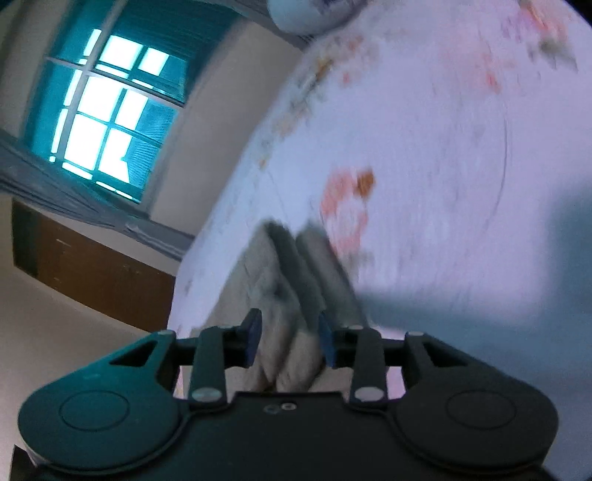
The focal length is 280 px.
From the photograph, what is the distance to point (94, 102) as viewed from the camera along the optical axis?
54.75 inches

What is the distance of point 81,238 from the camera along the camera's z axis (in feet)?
5.954

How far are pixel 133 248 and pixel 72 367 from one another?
1.284 m

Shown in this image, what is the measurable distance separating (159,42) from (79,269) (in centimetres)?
199.4

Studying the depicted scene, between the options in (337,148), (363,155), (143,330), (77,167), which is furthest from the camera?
(143,330)

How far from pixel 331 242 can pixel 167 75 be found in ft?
6.201

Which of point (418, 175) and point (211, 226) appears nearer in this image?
point (418, 175)

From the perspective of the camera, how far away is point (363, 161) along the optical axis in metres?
0.256

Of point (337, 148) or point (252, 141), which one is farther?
point (252, 141)

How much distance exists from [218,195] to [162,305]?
1.190 metres

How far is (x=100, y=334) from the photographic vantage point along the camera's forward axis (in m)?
2.169

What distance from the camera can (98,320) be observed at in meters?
2.256

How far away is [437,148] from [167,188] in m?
1.918

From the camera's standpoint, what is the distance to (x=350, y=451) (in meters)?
0.041

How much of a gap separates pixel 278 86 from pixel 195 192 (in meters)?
0.908

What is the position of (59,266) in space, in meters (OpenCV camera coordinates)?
(-2.191, 0.126, 1.905)

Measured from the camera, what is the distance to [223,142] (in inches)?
64.93

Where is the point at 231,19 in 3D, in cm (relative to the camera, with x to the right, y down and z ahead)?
(-39.2, -150.3, 126.3)

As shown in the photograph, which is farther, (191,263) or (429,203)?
(191,263)

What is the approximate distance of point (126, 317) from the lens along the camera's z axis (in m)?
2.330

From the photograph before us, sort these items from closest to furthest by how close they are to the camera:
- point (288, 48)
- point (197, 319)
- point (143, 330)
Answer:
point (197, 319)
point (288, 48)
point (143, 330)

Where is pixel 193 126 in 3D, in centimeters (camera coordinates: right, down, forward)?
(-64.3, -82.1, 157.8)

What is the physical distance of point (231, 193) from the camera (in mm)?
983
